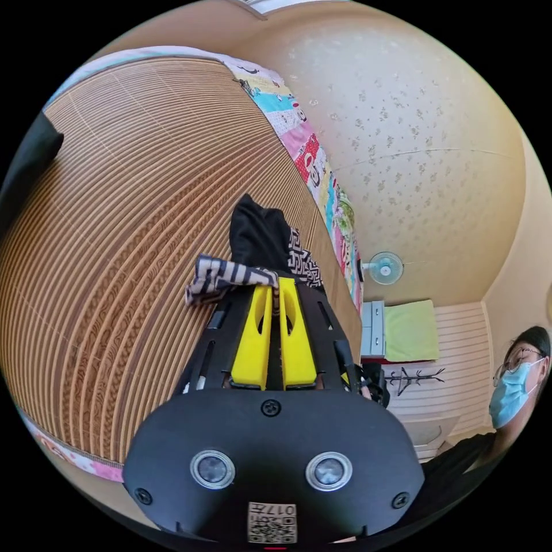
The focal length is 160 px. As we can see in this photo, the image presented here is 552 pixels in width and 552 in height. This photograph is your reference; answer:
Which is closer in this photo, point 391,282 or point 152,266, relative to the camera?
point 152,266

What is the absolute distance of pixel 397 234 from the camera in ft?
4.951

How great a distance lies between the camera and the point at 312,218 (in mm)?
638

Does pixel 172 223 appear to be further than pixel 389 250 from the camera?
No

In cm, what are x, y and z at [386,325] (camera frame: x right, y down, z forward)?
(182.3, 73.0, 235.1)

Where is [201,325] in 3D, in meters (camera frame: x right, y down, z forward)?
(-0.114, 0.062, 0.215)

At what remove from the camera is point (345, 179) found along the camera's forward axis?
48.74 inches

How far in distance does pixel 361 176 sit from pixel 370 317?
2152 mm

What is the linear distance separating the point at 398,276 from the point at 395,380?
5.655 ft

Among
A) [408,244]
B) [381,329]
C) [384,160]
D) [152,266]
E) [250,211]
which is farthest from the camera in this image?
[381,329]

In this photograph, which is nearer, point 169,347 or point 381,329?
point 169,347

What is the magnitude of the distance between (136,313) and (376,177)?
1727 mm

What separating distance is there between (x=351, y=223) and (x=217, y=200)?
131.6 centimetres

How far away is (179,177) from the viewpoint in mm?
191

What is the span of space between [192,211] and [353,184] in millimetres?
1550

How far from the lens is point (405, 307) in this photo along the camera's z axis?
91.79 inches

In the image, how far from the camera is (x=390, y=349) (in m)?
2.104

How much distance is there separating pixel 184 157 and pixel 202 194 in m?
0.077

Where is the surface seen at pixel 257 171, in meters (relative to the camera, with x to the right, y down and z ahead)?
(-0.057, -0.288, 0.359)

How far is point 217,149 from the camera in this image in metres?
0.250

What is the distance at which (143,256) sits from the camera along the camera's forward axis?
0.509 ft

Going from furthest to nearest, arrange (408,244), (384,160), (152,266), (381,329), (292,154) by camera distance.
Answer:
(381,329)
(408,244)
(384,160)
(292,154)
(152,266)

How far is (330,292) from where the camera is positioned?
0.762 meters
